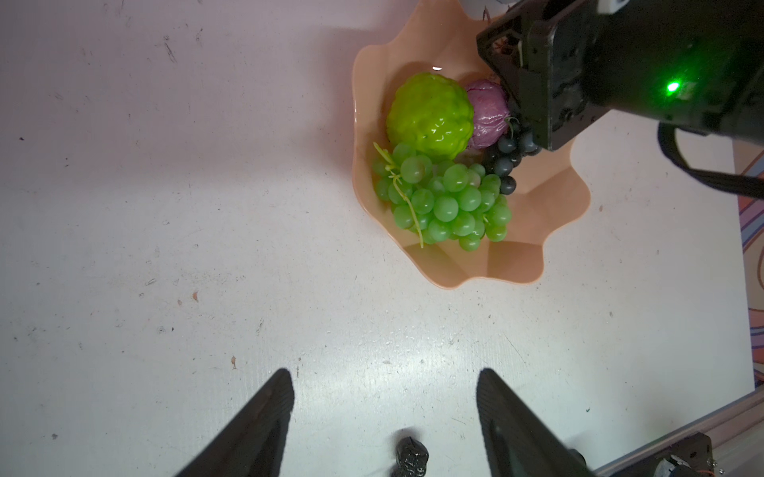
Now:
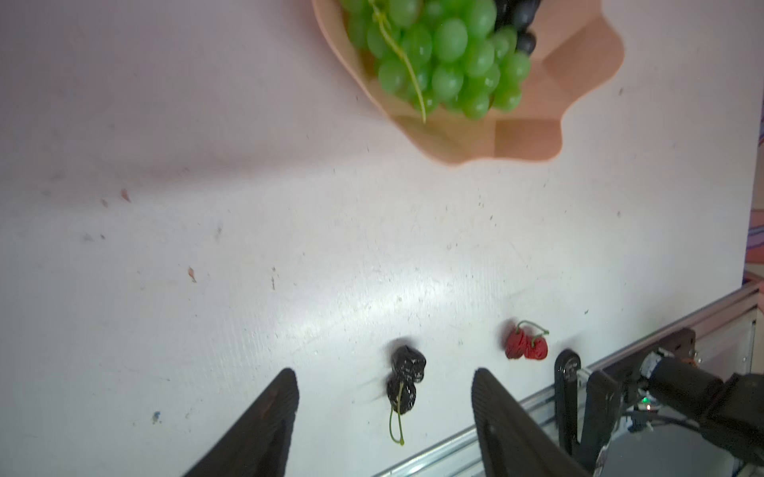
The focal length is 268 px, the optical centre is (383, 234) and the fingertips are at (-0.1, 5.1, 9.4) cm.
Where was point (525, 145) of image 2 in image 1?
[512, 268]
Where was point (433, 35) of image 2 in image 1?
[433, 203]
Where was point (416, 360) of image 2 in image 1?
[419, 454]
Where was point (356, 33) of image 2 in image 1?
[380, 188]
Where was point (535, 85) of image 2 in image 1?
[521, 215]
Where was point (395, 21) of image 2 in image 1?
[405, 180]
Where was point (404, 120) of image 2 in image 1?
[412, 248]
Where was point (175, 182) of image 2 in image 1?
[233, 286]
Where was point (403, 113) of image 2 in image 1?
[412, 243]
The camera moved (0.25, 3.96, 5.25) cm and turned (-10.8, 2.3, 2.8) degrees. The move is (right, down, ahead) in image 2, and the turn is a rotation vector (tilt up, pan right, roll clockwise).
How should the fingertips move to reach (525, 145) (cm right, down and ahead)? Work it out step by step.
Match in image 1: (512, 268)
Lens distortion: small, but non-square pixels can throw off triangulation
Depth by eye ≈ 21.0 cm
Right of the camera ≈ 11.2 cm
Down from the camera ≈ -6.5 cm
Offset = (right, down, depth) - fingertips = (11.2, -6.5, 21.0) - (-0.1, 5.1, 9.4) = (11.3, -11.6, 11.6) cm
Would closing now pinch that exact spot? no
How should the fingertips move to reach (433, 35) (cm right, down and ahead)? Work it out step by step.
Match in image 1: (433, 203)
Lens distortion: small, but non-square pixels can throw off triangulation
Depth by eye ≈ 14.3 cm
Right of the camera ≈ 2.7 cm
Down from the camera ≈ -10.0 cm
Offset = (right, down, depth) - fingertips = (2.7, -10.0, 14.3) - (-0.1, 5.1, 9.4) = (2.8, -15.1, 4.9) cm
Would closing now pinch that exact spot? no
